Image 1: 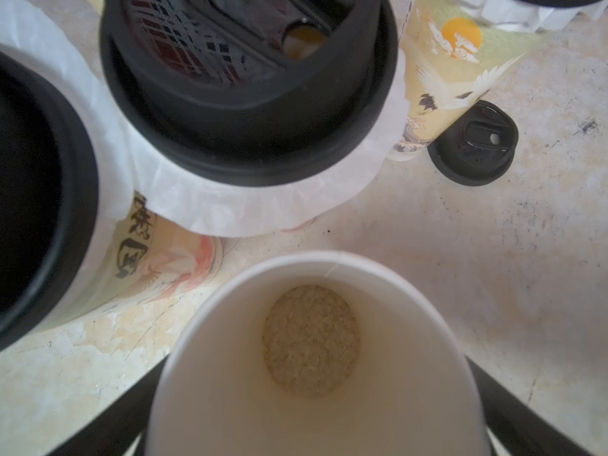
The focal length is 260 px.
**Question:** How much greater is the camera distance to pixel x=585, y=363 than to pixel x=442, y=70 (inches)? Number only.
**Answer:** 3.3

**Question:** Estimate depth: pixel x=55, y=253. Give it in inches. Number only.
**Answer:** 2.9

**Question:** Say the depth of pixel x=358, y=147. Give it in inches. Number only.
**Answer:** 3.3

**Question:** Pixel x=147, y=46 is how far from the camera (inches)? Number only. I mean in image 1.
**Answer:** 2.5

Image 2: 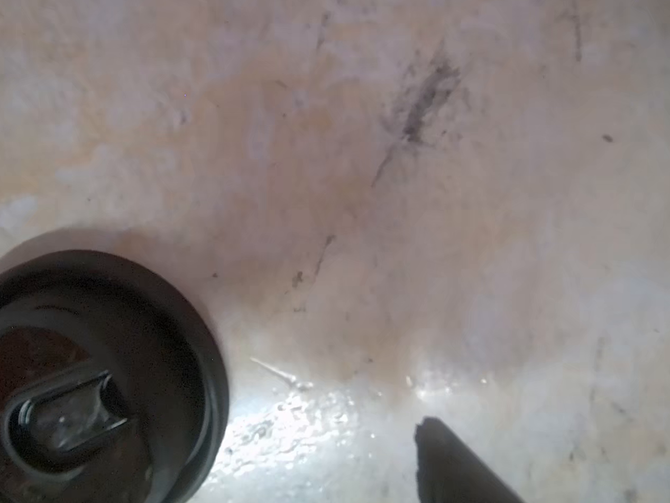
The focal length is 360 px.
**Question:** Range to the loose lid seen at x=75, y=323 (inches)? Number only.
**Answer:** 3.5

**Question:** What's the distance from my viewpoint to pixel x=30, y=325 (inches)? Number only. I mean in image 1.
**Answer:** 3.0

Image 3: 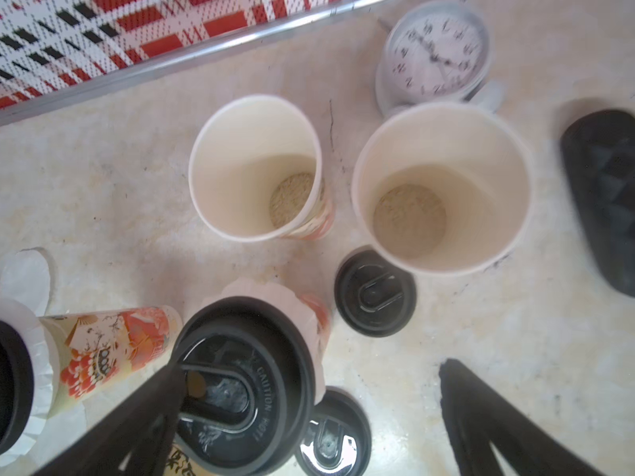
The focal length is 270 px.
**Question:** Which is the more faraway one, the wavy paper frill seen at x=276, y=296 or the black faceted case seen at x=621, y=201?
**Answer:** black faceted case

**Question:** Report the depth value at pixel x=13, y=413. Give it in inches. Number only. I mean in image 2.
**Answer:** 3.6

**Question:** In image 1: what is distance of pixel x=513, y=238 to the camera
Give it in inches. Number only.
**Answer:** 9.9

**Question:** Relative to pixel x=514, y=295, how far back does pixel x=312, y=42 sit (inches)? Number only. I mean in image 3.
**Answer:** 2.7

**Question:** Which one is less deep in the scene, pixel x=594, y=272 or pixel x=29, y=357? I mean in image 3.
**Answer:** pixel x=29, y=357

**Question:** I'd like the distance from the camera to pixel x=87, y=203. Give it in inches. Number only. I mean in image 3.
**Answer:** 15.8

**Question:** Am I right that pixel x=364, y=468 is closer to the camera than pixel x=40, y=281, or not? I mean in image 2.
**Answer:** No

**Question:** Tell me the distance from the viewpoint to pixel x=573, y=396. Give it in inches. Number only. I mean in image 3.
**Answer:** 10.5

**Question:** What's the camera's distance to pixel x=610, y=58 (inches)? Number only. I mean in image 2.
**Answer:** 4.1

